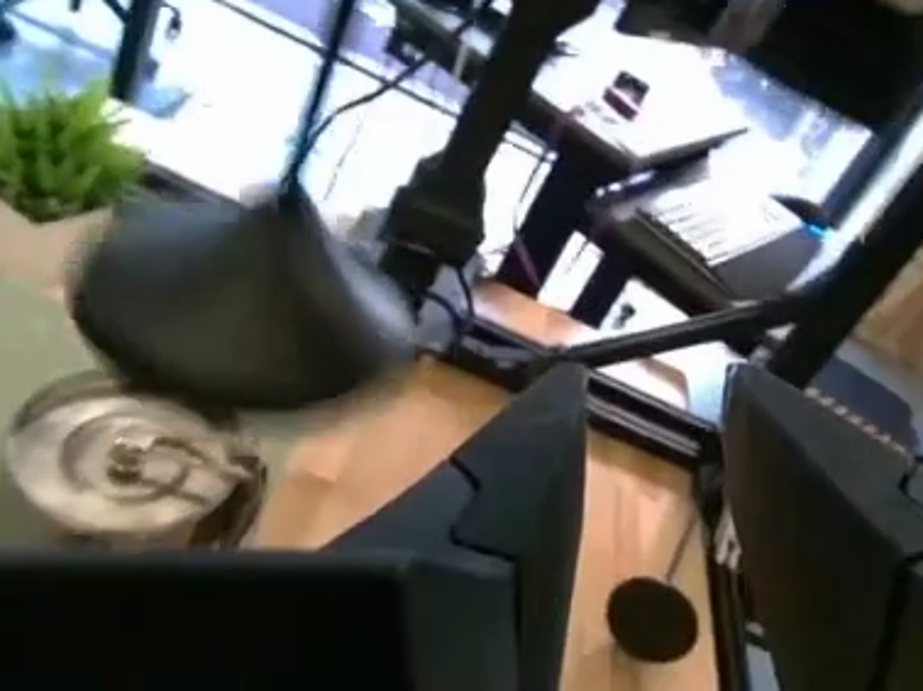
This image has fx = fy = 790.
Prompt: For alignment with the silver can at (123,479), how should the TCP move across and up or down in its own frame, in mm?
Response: 166 to the left, 106 down

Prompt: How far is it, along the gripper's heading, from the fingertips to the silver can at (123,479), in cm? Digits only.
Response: 12.8

